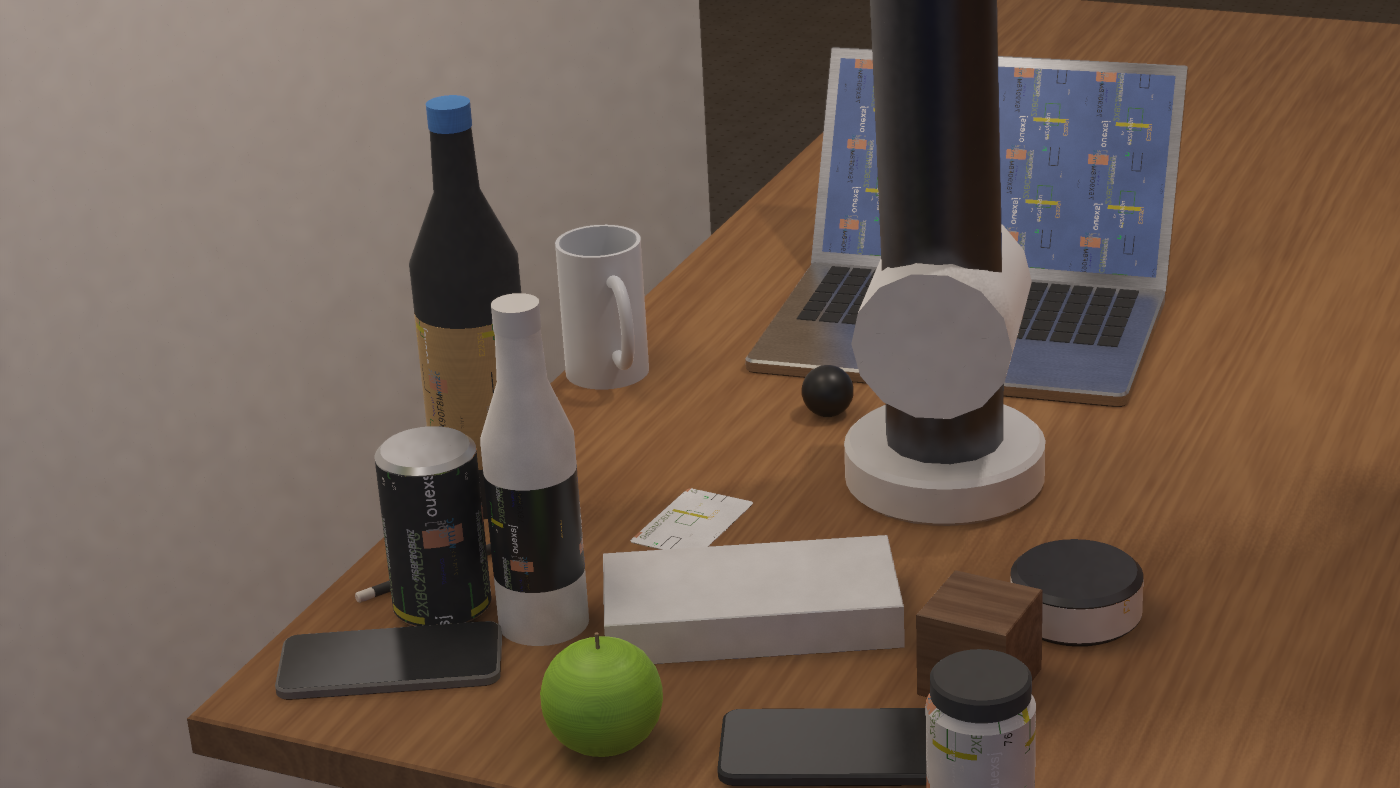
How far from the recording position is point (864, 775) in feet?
4.673

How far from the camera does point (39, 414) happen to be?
6.312ft

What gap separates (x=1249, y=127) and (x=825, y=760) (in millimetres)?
1155

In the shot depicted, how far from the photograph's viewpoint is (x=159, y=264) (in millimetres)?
2043

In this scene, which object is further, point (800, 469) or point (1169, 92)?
point (1169, 92)

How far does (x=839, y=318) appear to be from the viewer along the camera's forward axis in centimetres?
199.4

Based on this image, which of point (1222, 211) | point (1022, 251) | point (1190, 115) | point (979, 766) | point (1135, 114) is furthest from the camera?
point (1190, 115)

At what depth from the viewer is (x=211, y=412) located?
2.144m

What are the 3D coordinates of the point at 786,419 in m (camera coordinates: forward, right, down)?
(1.862, 0.066, 0.020)

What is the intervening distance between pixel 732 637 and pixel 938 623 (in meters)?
0.144

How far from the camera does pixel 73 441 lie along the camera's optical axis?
6.458ft

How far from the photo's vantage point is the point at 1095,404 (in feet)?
6.090

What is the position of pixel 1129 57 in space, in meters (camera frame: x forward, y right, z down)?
(2.591, 0.457, -0.358)

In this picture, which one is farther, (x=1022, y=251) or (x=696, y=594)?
(x=1022, y=251)

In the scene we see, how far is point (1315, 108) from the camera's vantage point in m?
2.422

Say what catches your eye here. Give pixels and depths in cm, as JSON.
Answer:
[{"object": "bottle", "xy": [531, 488], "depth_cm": 153.5}, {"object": "box", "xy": [755, 599], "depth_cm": 156.3}]

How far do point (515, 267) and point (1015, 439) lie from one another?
37.6 cm

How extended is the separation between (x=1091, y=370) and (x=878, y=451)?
9.49 inches
